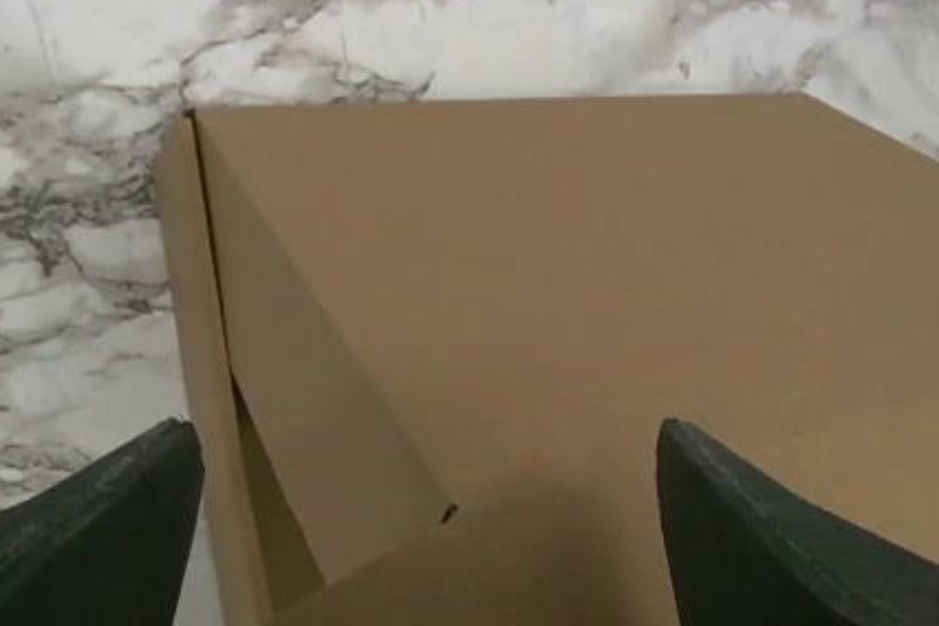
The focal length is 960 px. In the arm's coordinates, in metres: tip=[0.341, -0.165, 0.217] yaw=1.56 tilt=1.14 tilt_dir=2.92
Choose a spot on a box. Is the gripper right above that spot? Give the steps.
Box: pixel (492, 281)
Going straight down, the gripper lands at: (322, 464)
Gap right in the image ≈ 0.038 m
Gap up in the image ≈ 0.042 m
Image right, in the arm's axes = (cos(yaw), sin(yaw)) = (cos(1.56), sin(1.56)) = (0.011, 1.000)
Image up, in the arm's axes = (-sin(yaw), cos(yaw)) = (-1.000, 0.011)
Move = gap right × image right + gap up × image up = 0.038 × (0.011, 1.000) + 0.042 × (-1.000, 0.011) = (-0.042, 0.038) m
Goal = tip + move = (0.341, -0.165) + (-0.042, 0.038) = (0.299, -0.127) m
Distance to move = √((-0.042)² + 0.038²) = 0.057 m
Lined up (within 0.02 m)? 0.057 ≥ 0.02, so no
